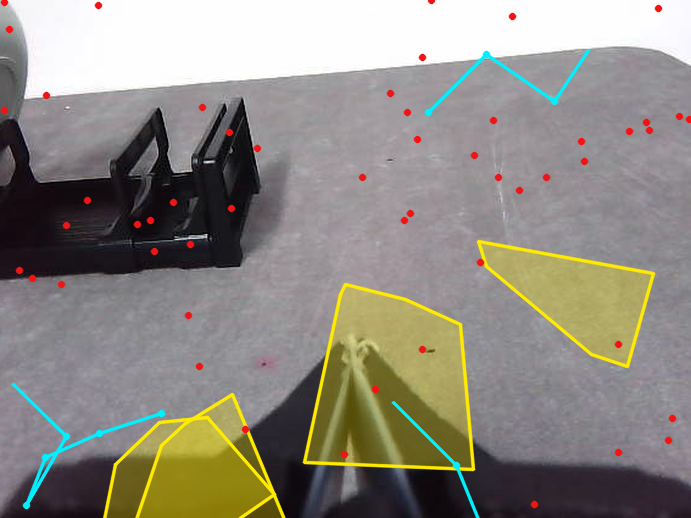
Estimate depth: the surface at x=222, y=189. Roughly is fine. 14in.
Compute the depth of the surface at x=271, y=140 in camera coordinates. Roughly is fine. 22in.
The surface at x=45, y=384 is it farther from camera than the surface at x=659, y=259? Nope.
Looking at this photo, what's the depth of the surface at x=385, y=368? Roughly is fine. 4in.
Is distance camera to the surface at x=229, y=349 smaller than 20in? Yep.
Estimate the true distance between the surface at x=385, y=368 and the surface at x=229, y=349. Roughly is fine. 8in.
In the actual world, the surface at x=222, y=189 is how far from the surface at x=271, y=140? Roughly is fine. 9in.
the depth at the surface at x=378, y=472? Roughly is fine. 4in.
